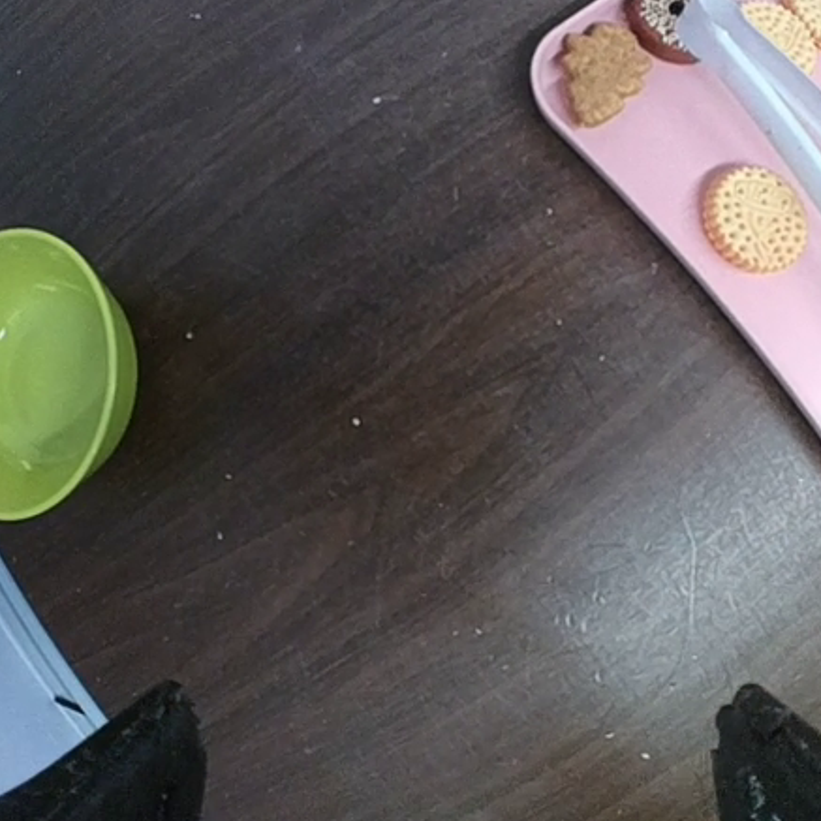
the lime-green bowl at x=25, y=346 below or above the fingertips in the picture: Above
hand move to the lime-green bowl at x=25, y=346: Left by 0.195 metres; up by 0.011 metres; forward by 0.165 metres
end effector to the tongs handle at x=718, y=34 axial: 0.195 metres
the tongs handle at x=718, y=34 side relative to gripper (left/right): Right
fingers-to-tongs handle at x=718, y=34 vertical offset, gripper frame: Up by 0.136 metres
